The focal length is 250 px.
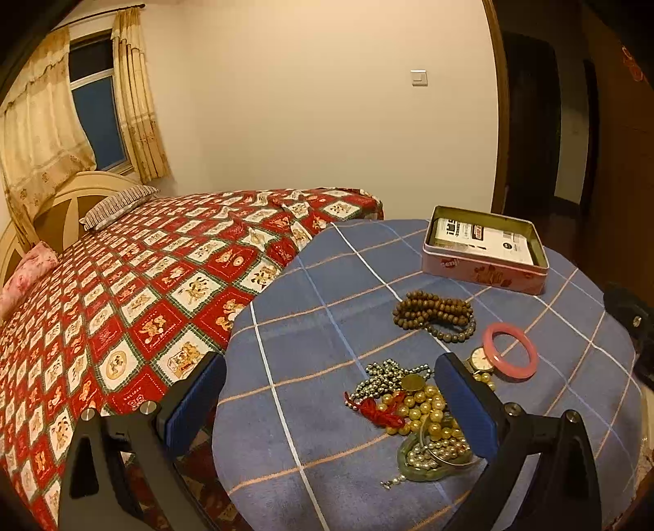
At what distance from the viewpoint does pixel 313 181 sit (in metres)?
1.664

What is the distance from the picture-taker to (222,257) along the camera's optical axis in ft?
1.460

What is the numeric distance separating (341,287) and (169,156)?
2.262 meters

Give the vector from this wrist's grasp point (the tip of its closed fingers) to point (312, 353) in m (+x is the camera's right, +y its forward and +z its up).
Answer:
(-0.018, 0.129, -0.042)

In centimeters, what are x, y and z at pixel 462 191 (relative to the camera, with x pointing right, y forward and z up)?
(77.1, 125.1, 52.1)

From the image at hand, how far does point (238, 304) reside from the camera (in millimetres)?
352

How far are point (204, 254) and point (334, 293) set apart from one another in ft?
0.989

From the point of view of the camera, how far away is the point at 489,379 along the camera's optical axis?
19.5 centimetres

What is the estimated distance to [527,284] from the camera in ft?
0.891

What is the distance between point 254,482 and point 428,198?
5.066 ft

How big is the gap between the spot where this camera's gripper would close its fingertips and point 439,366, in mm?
58

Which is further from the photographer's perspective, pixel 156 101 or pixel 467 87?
pixel 156 101

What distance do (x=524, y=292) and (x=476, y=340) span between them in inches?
5.08

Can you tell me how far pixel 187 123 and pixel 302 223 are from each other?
208.4 centimetres

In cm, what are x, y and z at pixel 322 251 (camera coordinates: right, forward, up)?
(-1.2, 41.2, 4.9)

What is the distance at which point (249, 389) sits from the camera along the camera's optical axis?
0.223 metres

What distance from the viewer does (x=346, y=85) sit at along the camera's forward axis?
1.145 m

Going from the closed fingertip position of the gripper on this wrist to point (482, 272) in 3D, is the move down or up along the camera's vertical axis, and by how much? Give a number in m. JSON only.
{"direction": "up", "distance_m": 0.047}

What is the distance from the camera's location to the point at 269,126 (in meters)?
1.518

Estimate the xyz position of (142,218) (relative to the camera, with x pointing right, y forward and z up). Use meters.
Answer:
(-0.934, 0.972, 0.313)

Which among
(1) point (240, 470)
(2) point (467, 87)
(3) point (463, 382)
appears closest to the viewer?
(3) point (463, 382)

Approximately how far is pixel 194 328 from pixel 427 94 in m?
1.456

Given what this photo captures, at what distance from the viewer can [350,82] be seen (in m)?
1.124

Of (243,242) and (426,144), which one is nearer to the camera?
(243,242)

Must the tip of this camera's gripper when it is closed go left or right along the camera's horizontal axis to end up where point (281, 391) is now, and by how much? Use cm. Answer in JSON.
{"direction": "left", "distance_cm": 4.6}

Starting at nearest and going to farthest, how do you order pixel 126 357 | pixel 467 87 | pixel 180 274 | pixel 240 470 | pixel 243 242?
pixel 240 470
pixel 126 357
pixel 180 274
pixel 243 242
pixel 467 87

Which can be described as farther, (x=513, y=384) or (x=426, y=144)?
(x=426, y=144)
